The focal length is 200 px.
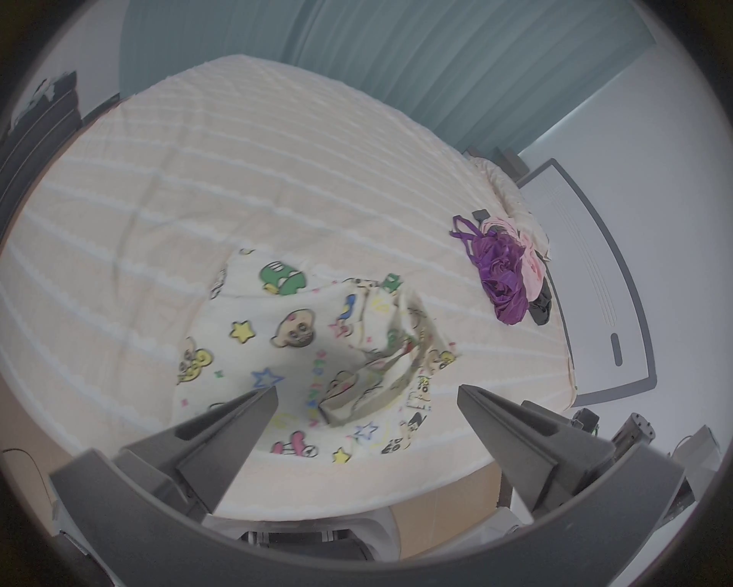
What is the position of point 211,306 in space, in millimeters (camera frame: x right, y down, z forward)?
(-142, 12, 154)

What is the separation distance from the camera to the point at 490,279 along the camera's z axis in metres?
0.430

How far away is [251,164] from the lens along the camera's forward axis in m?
0.275

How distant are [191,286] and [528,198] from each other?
5.615 ft

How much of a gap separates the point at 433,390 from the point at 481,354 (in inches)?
6.45

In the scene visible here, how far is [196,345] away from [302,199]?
10.18 inches

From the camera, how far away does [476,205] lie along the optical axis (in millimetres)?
676

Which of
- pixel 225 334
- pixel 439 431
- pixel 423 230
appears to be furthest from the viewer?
pixel 423 230

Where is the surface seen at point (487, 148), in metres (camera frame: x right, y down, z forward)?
(0.994, -1.185, 1.235)

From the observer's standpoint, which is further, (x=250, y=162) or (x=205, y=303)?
(x=250, y=162)

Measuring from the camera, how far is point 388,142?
0.546 metres

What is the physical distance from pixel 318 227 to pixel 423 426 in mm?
333

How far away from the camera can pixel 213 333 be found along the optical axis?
14.7 cm

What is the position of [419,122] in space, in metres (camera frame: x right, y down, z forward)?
(0.366, -1.165, 1.061)

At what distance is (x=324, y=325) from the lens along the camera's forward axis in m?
0.206

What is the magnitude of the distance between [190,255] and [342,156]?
1.221 feet

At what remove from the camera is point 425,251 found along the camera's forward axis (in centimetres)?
39.2

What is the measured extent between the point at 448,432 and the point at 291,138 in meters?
0.635

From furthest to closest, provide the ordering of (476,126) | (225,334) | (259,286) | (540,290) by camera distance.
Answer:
1. (476,126)
2. (540,290)
3. (259,286)
4. (225,334)

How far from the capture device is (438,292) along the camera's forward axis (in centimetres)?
36.2

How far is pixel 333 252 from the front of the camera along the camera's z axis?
0.939 ft

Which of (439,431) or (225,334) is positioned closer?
(225,334)

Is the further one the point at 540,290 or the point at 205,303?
the point at 540,290
